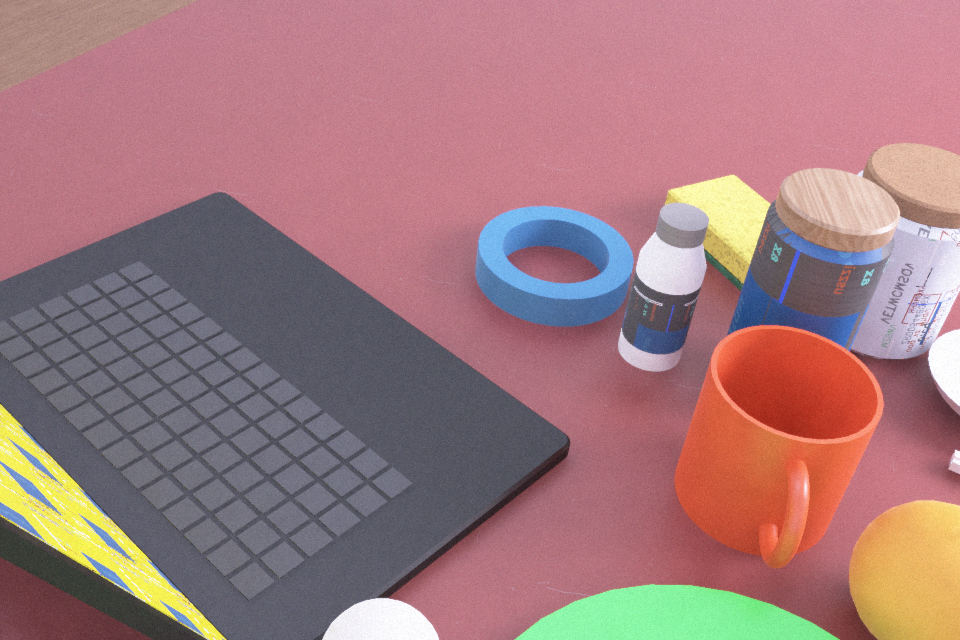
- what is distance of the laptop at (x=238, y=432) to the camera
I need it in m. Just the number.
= 0.596
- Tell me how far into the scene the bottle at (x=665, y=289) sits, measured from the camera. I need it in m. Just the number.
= 0.646
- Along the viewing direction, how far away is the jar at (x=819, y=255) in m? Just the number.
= 0.583
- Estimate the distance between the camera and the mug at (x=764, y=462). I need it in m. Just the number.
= 0.537
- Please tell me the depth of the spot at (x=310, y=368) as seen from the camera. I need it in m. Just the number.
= 0.642
